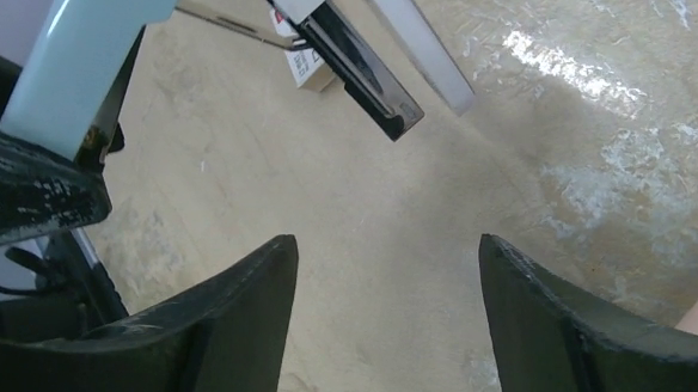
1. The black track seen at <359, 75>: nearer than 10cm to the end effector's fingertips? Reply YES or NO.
YES
